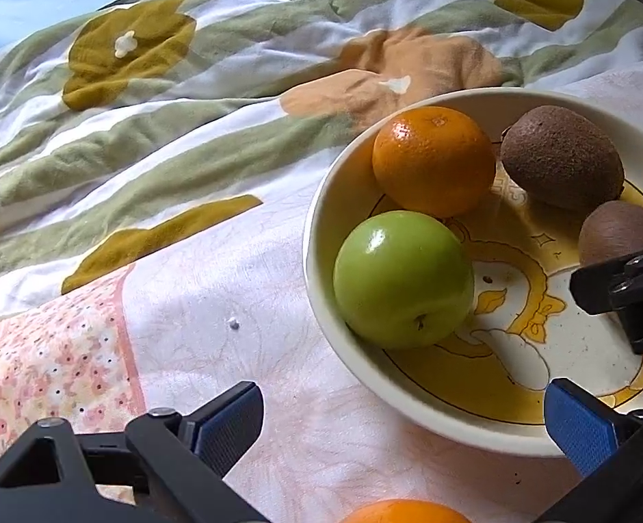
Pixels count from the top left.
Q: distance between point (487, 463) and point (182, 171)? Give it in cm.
approx. 50.2 centimetres
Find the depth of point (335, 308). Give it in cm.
approx. 20.2 centimetres
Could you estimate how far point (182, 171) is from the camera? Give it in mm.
approx. 588 millimetres
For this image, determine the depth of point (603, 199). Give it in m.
approx. 0.213 metres
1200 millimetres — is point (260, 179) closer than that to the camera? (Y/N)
Y
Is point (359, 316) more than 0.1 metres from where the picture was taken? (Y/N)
Y
